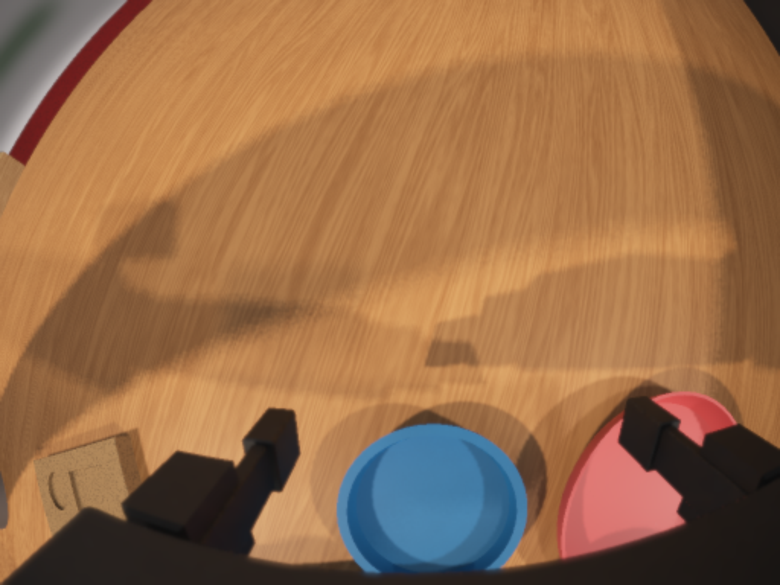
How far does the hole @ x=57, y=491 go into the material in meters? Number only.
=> 0.004
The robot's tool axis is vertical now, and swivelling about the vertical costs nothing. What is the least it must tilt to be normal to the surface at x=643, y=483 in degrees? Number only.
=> 0
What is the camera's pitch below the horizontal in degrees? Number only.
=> 72
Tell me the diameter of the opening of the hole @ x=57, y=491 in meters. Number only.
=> 0.029
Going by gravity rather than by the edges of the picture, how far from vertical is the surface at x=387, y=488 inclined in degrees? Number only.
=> 90
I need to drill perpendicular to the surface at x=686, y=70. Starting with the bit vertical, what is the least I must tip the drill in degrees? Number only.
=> 0
